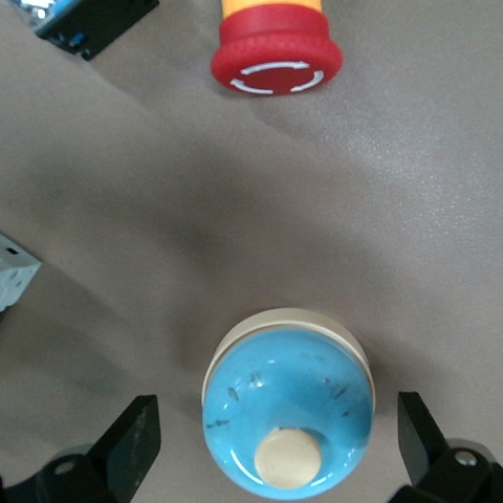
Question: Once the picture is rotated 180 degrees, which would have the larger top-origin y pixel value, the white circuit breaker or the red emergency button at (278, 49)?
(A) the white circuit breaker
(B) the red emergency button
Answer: B

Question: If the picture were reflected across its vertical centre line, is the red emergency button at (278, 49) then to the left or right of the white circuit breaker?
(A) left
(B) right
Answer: A

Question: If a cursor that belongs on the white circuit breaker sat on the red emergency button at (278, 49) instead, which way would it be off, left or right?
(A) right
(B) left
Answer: A

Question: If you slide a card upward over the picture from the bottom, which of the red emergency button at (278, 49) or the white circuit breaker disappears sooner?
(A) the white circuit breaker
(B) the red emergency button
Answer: A

